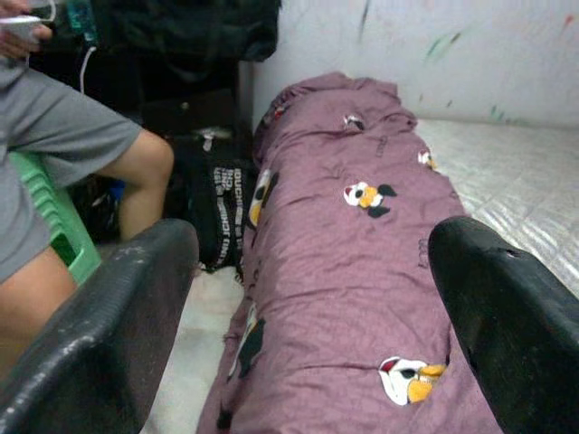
**Let me know how far beyond the surface at <383, 395> the surface at <34, 39> sits along the viewing direction.**
approx. 25.1 centimeters

**How far away does the surface at <350, 138> sit from the point where this was shot?**
approx. 111.0 centimeters

**Which one's nearer, the surface at <188, 253> or the surface at <349, 143>?**
the surface at <188, 253>

**How far from the camera would you say the surface at <522, 298> is?**
approx. 6.5 centimeters

**what depth is the surface at <374, 125> at**
approx. 119.7 centimeters

**Compute the norm of the vector from the surface at <188, 253> to the surface at <383, 395>.**
approx. 41.7 centimeters

